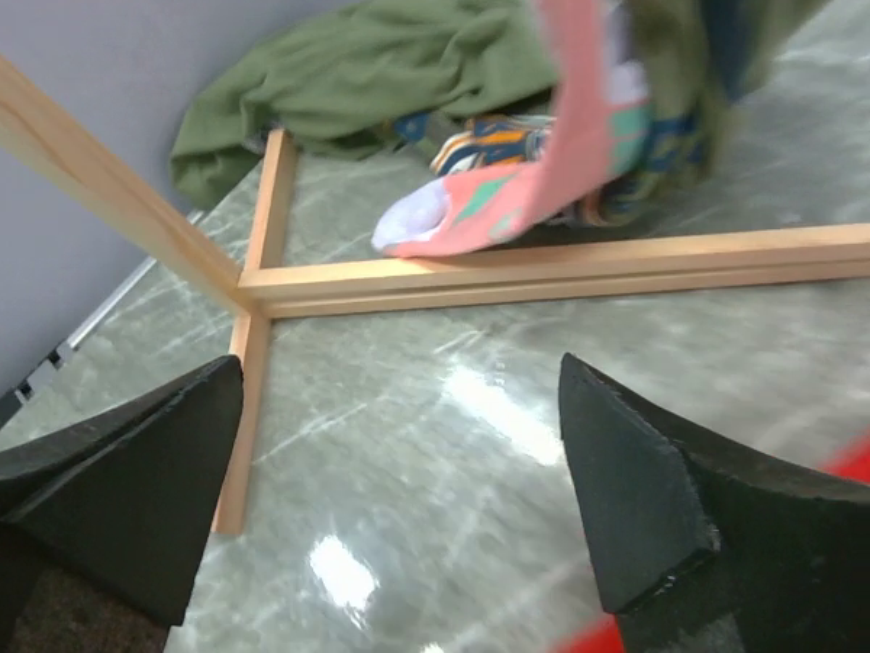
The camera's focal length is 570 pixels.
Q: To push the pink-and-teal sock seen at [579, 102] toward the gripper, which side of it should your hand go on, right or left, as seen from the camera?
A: right
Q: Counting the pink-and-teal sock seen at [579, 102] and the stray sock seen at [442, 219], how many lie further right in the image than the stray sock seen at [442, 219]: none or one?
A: one
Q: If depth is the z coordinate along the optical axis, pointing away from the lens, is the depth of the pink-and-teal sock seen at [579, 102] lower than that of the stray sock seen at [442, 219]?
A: yes
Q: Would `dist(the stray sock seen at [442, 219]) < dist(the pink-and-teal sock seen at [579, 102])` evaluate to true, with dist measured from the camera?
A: no
